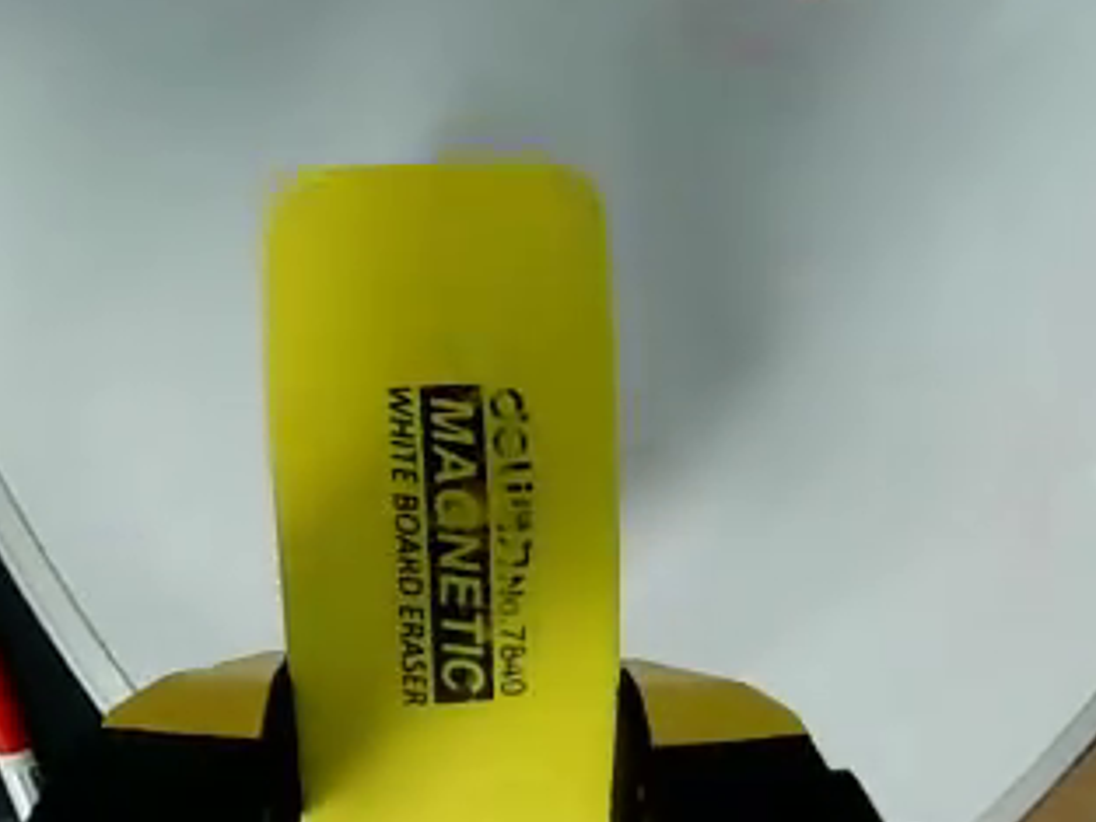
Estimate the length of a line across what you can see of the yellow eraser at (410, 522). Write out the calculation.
Real size ≈ 4.4 cm
Opposite edges: (278, 526), (618, 516)
Size in pixels = sqrt((618 - 278)^2 + (526 - 516)^2) = 340 px
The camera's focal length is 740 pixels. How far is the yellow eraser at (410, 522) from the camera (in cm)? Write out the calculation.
Distance = focal length * real size / size in pixels = 740 * 4.4 / 340 = 9.6 cm
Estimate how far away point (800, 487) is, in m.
0.186
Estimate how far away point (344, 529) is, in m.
0.090
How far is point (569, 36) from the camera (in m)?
0.211
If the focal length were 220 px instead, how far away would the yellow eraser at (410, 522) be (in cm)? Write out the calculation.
Distance = focal length * real size / size in pixels = 220 * 4.4 / 340 = 2.8 cm
